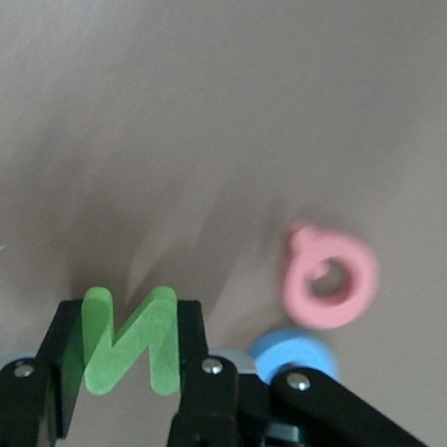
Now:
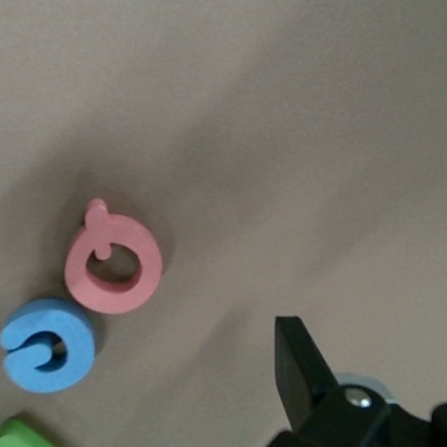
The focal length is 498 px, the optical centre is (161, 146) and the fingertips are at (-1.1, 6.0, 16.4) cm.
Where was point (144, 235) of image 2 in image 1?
[349, 242]
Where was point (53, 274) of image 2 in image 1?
[272, 309]
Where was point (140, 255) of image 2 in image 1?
[350, 263]
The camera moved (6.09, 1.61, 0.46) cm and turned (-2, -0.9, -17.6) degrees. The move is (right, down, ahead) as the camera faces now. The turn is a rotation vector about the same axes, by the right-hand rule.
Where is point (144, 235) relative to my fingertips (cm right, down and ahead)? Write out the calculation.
Match in image 1: (349, 242)
Lens distortion: small
With the camera's turn undone = (349, 242) rotated by (2, 0.9, 17.6) degrees = (321, 278)
Disparity in x = 321 − 144 = 177 px
Pixels from centre = 321 − 161 = 160 px
Depth = (focal length × move right − pixels from centre × move ahead) ÷ disparity = (498 × 6.09 − 160 × 0.46) ÷ 177 = (3032.82 − 73.6) ÷ 177 = 2959.22 ÷ 177 = 16.7 cm
Right of the camera = (x − centre x) × depth ÷ focal length = (144 − 161) × 16.7 ÷ 498 = -0.6 cm
Down from the camera = (y − centre y) × depth ÷ focal length = (235 − 146) × 16.7 ÷ 498 = 3.0 cm
Offset = (right, down, depth) − fingertips = (-0.6, 3.0, 16.7) − (-1.1, 6.0, 16.4) = (0.5, -3.0, 0.3) cm
Would closing now pinch that exact spot? no
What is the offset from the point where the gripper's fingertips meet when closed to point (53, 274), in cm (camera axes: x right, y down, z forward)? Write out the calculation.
Match in image 1: (272, 309)
Lens distortion: small
With the camera's turn undone = (272, 309) rotated by (2, 0.9, 17.6) degrees = (227, 317)
Disparity in x = 227 − 53 = 174 px
Pixels from centre = 227 − 161 = 66 px
Depth = (focal length × move right − pixels from centre × move ahead) ÷ disparity = (498 × 6.09 − 66 × 0.46) ÷ 174 = (3032.82 − 30.36) ÷ 174 = 3002.46 ÷ 174 = 17.3 cm
Right of the camera = (x − centre x) × depth ÷ focal length = (53 − 161) × 17.3 ÷ 498 = -3.8 cm
Down from the camera = (y − centre y) × depth ÷ focal length = (274 − 146) × 17.3 ÷ 498 = 4.4 cm
Offset = (right, down, depth) − fingertips = (-3.8, 4.4, 17.3) − (-1.1, 6.0, 16.4) = (-2.7, -1.6, 0.9) cm
Would closing now pinch that exact spot? maybe
